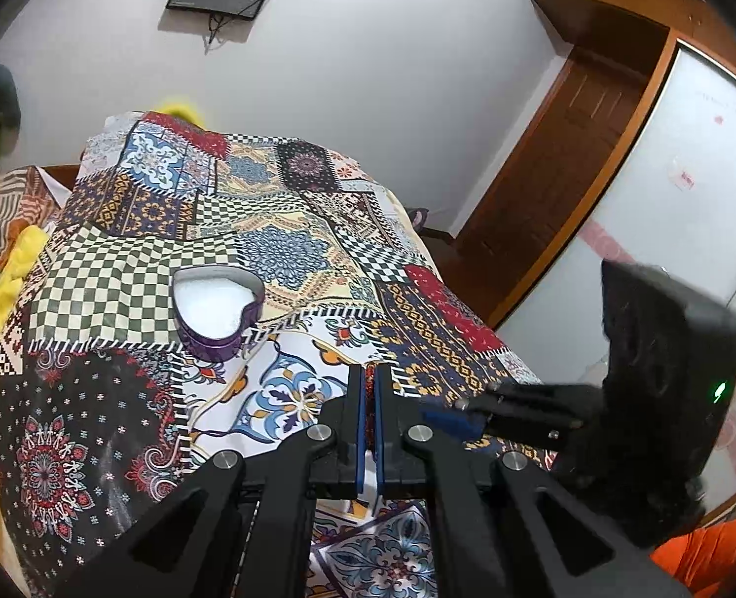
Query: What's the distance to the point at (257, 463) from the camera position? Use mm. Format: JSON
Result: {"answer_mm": 70}
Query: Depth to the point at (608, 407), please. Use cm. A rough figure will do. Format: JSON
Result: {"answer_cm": 10}
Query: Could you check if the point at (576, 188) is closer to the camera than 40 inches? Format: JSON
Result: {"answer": false}
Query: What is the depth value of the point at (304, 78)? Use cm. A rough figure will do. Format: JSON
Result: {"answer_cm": 111}
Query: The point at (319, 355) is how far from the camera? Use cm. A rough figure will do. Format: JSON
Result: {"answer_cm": 27}
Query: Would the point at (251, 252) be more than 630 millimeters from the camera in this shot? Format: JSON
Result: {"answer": false}
